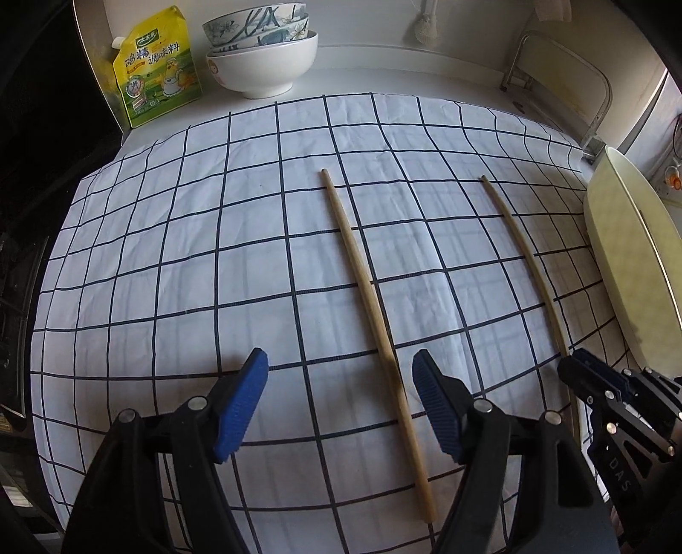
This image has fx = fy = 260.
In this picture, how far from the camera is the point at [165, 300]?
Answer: 14.2 centimeters.
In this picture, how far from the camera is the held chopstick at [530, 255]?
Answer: 16.2 centimeters.
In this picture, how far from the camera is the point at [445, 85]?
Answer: 29.7 centimeters.
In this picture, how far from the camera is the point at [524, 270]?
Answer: 15.8 centimeters.
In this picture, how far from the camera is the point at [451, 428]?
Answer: 6.9 centimeters.
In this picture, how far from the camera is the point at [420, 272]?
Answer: 15.3 centimeters.
